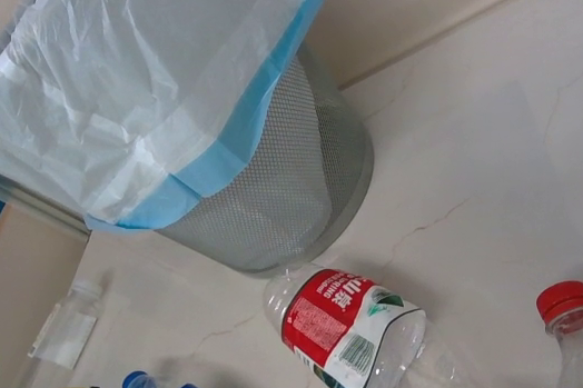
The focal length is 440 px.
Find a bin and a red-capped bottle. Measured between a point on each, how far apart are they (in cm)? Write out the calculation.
Bin: at (269, 200), depth ≈ 37.4 cm
Red-capped bottle: at (581, 334), depth ≈ 23.6 cm
Gap across the image ≈ 20.4 cm
Depth gap = 37.4 - 23.6 = 13.8 cm
Distance = √(gap across the image² + depth gap²) = √(20.4² + 13.8²) = 24.6 cm
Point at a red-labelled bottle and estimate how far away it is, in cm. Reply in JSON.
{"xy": [347, 328], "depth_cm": 31.7}
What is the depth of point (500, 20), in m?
0.421
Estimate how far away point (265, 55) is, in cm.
27.0
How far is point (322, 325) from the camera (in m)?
0.326
